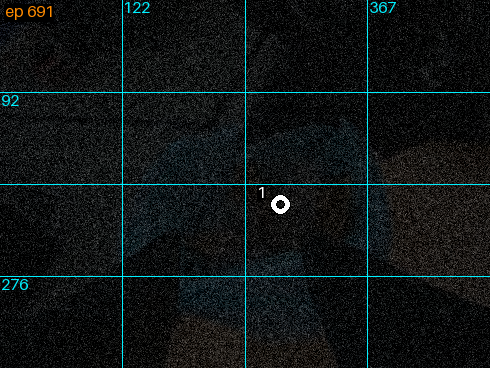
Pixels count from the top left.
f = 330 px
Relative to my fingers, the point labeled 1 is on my right.
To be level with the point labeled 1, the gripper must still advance 229mm.
